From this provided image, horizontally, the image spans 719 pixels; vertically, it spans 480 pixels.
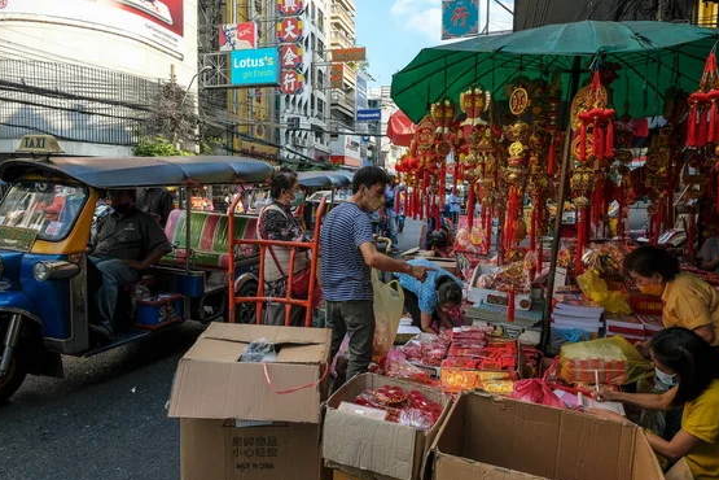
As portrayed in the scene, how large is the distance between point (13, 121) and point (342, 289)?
65.7ft

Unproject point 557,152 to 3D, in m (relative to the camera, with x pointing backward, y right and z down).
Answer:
(-4.03, 1.60, -0.71)

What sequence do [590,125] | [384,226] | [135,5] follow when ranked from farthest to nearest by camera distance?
[135,5] > [384,226] > [590,125]

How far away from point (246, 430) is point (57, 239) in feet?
9.06

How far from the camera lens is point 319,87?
153ft

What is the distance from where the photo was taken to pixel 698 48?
3.33 meters

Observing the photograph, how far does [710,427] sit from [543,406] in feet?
2.37

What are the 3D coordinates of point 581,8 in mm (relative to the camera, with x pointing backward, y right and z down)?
(-10289, 4559, -4760)

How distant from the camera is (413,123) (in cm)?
576

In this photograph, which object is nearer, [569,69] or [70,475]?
[70,475]

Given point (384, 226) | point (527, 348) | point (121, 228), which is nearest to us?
point (527, 348)

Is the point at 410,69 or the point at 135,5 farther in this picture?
the point at 135,5

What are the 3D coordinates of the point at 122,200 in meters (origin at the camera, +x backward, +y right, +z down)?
(-5.07, -2.44, -0.41)

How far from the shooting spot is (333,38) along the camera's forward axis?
55.8m

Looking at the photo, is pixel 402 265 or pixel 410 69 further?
pixel 410 69

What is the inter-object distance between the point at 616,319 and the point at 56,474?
3.90 metres

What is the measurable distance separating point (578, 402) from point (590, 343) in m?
0.61

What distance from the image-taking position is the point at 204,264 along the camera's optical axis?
6313 mm

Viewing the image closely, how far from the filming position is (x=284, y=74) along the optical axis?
92.0 feet

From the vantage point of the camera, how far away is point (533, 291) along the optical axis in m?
4.31

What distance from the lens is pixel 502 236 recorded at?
4927 millimetres

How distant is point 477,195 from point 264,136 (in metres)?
31.8

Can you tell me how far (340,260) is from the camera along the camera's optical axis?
3.20m
